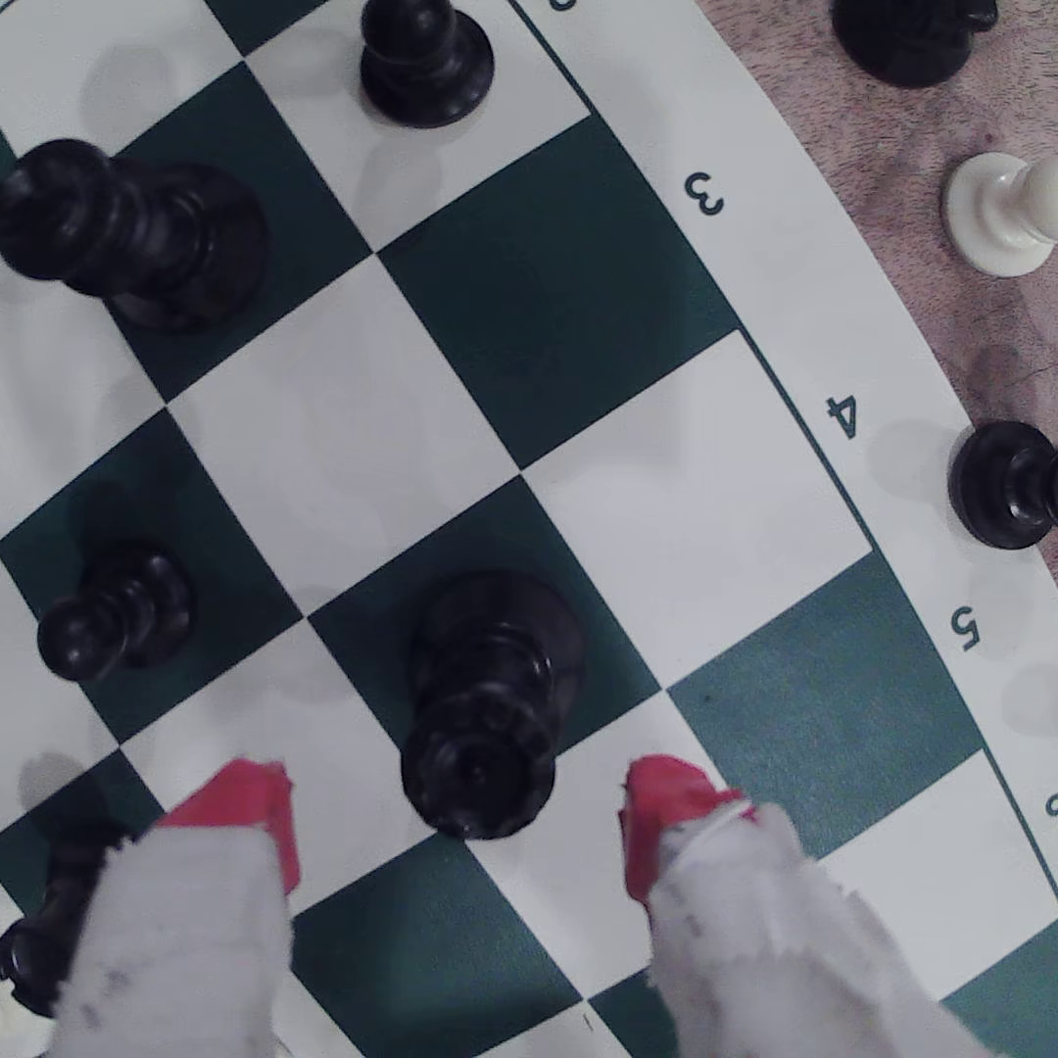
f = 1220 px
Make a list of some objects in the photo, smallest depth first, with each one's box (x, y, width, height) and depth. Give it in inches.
1. black chess pawn: [402, 572, 183, 268], 5.6 in
2. black chess pawn: [37, 543, 157, 139], 6.4 in

